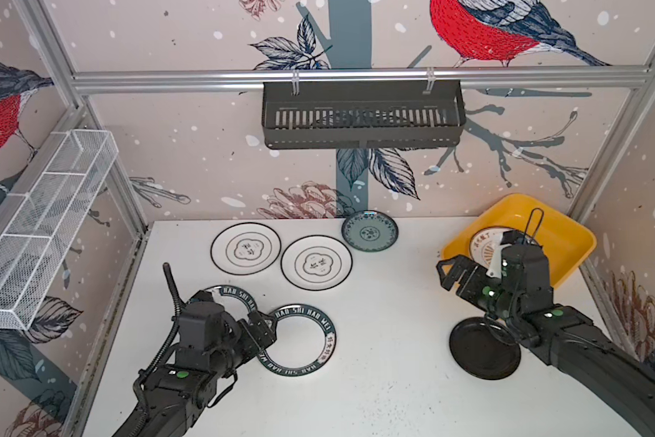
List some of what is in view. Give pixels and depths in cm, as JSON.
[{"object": "small teal patterned plate", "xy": [365, 230], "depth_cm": 121.2}, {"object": "black round plate", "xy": [481, 345], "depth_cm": 96.8}, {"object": "black hanging wire basket", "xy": [296, 115], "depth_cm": 95.2}, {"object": "white plate black rings", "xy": [237, 248], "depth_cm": 117.1}]
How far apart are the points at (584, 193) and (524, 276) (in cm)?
67.5
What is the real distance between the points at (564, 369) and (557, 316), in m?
0.075
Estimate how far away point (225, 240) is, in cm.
118.5
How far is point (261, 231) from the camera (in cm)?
119.9
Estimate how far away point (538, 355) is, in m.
0.631
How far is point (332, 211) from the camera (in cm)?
124.9
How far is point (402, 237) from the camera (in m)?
1.199
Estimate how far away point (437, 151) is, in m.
1.117
